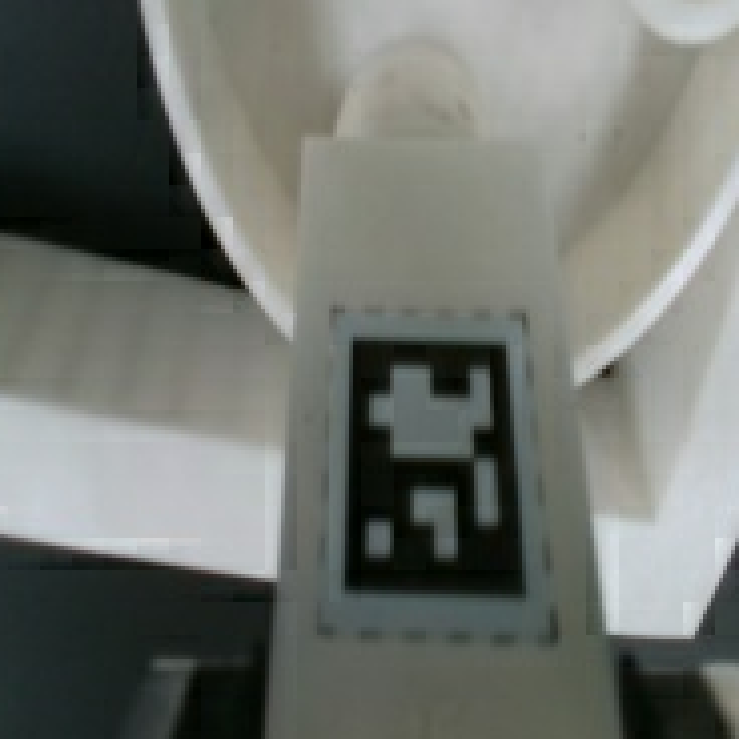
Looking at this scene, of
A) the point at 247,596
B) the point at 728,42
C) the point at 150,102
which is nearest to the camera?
the point at 728,42

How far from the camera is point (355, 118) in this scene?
0.371 ft

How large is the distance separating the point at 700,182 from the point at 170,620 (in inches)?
5.65

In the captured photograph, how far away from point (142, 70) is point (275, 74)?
0.096 feet

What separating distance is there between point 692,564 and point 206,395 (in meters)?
0.105

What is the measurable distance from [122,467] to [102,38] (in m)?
0.047

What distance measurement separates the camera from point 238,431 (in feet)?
0.407

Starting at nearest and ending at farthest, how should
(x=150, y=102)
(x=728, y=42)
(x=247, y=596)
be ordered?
(x=728, y=42) → (x=150, y=102) → (x=247, y=596)

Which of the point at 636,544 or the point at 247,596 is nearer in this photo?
the point at 636,544

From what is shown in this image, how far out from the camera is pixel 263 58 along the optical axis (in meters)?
0.116

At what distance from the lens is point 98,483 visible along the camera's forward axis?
126 mm

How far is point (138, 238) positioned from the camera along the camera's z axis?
0.459ft

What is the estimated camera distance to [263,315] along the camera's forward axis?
14.0cm

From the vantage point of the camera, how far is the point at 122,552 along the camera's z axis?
131 mm

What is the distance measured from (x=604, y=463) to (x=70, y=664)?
14.6 cm

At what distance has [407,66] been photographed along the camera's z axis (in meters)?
0.113

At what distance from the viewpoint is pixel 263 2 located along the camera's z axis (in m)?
0.113

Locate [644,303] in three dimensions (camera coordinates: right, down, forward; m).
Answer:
(0.049, -0.007, 0.111)

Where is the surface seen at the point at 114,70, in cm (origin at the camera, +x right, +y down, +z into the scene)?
(-5.0, -3.3, 12.8)

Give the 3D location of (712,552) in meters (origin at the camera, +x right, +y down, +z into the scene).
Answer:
(0.074, 0.022, 0.134)

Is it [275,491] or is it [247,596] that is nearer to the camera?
[275,491]

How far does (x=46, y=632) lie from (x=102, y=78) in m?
0.095

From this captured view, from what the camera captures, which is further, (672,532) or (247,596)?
(247,596)
